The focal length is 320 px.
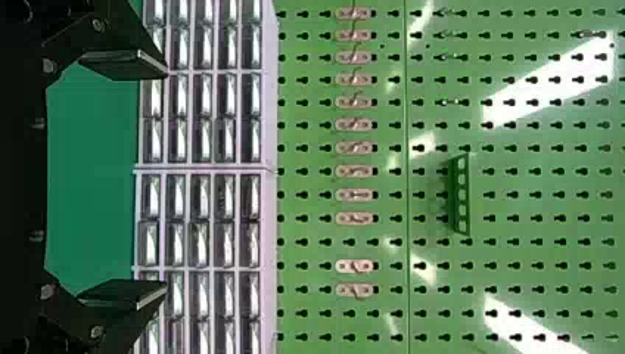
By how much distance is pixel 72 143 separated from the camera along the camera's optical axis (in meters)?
0.40

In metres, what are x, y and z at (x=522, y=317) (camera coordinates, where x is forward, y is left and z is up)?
(0.657, -0.435, -0.288)

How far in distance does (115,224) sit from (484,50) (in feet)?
2.58

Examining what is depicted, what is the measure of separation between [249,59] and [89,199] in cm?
32.4

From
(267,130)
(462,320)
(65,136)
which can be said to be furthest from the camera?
(462,320)

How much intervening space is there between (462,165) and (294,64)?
41.0cm

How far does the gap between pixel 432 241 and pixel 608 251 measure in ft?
1.21

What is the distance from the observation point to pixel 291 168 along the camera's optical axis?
0.68 meters

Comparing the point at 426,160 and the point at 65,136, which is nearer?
the point at 65,136

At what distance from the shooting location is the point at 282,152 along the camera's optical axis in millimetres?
685

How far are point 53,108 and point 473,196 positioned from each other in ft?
2.17

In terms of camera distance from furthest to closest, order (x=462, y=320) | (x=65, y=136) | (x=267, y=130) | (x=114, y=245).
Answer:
(x=462, y=320), (x=267, y=130), (x=114, y=245), (x=65, y=136)

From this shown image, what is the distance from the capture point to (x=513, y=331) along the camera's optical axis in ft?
2.15

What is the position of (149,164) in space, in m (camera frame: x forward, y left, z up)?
(0.536, 0.278, 0.026)

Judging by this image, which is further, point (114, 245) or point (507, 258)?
point (507, 258)

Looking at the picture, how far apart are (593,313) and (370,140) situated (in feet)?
1.92

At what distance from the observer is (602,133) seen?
673mm

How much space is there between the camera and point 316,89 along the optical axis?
0.69m

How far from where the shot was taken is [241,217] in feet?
1.72

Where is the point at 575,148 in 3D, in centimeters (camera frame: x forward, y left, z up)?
(67.4, -56.0, 6.8)

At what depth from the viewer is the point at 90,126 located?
436 millimetres

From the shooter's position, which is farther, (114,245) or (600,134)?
(600,134)

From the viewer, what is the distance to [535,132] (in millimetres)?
676
